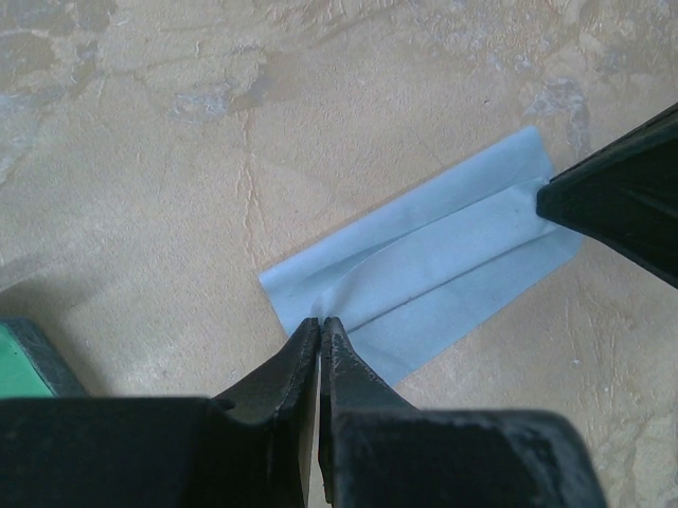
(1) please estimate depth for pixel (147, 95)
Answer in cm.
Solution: 16.3 cm
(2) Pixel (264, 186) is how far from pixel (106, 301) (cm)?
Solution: 7.5 cm
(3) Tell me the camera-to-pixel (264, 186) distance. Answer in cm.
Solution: 16.8 cm
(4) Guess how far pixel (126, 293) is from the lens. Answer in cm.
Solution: 15.9 cm
